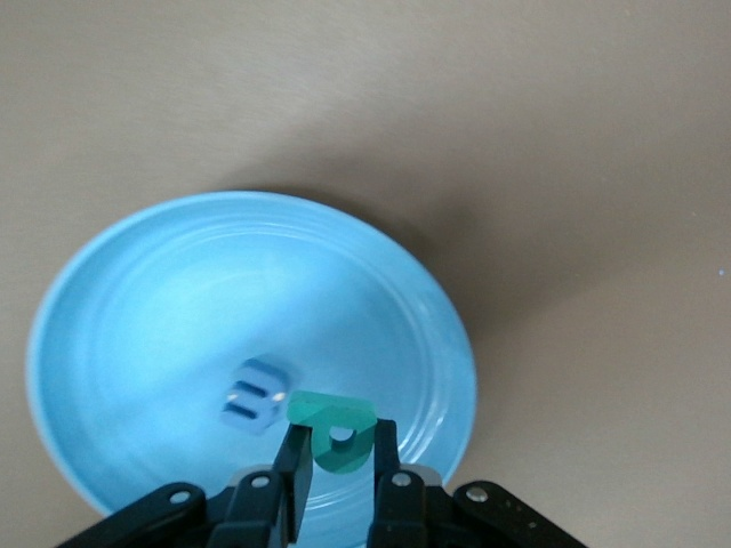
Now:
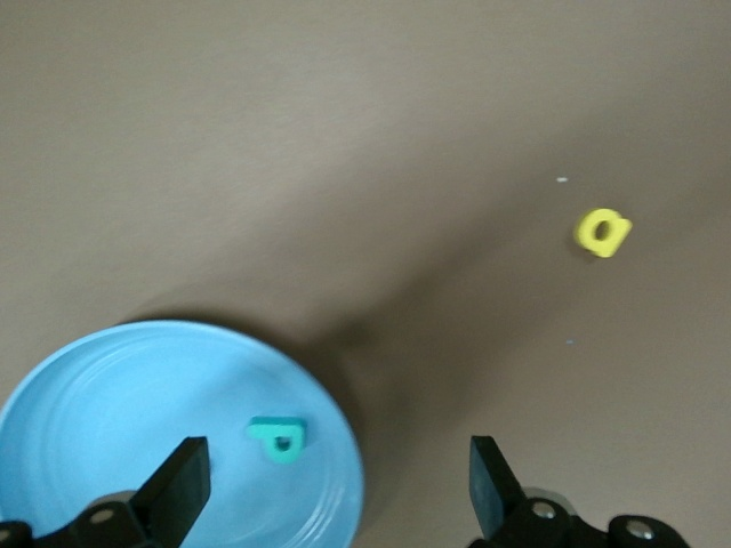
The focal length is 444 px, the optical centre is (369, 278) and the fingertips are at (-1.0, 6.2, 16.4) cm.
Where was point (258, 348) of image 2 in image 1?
[369, 241]
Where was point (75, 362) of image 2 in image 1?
[138, 242]
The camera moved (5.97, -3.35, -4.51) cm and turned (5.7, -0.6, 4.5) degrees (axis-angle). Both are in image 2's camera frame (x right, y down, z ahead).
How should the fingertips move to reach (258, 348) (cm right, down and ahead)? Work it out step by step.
In image 1: (369, 241)
Lens distortion: small
With the camera's turn undone = (369, 241) rotated by (-5.7, 0.6, -4.5) degrees = (372, 285)
Shift in x = 372 - 258 = 114 px
Pixels from centre = 372 - 369 = 3 px
Depth = (focal length * move right - pixels from centre * move ahead) / shift = (444 * 5.97 - 3 * (-4.51)) / 114 = (2650.68 - (-13.53)) / 114 = 2664.21 / 114 = 23.4 cm
Right of the camera = (x - centre x) * depth / focal length = (258 - 369) * 23.4 / 444 = -5.8 cm
Down from the camera = (y - centre y) * depth / focal length = (348 - 278) * 23.4 / 444 = 3.7 cm
Offset = (right, down, depth) - fingertips = (-5.8, 3.7, 23.4) - (-1.0, 6.2, 16.4) = (-4.8, -2.5, 7.0) cm
Would the fingertips close on that exact spot? no
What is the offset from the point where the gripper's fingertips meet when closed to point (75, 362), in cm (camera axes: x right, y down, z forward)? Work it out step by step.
In image 1: (138, 242)
Lens distortion: small
With the camera's turn undone = (138, 242) rotated by (-5.7, 0.6, -4.5) degrees = (144, 304)
Shift in x = 144 - 75 = 69 px
Pixels from centre = 144 - 369 = -225 px
Depth = (focal length * move right - pixels from centre * move ahead) / shift = (444 * 5.97 - (-225) * (-4.51)) / 69 = (2650.68 - 1014.75) / 69 = 1635.93 / 69 = 23.7 cm
Right of the camera = (x - centre x) * depth / focal length = (75 - 369) * 23.7 / 444 = -15.7 cm
Down from the camera = (y - centre y) * depth / focal length = (362 - 278) * 23.7 / 444 = 4.5 cm
Offset = (right, down, depth) - fingertips = (-15.7, 4.5, 23.7) - (-1.0, 6.2, 16.4) = (-14.7, -1.7, 7.3) cm
Would the fingertips close on that exact spot? no
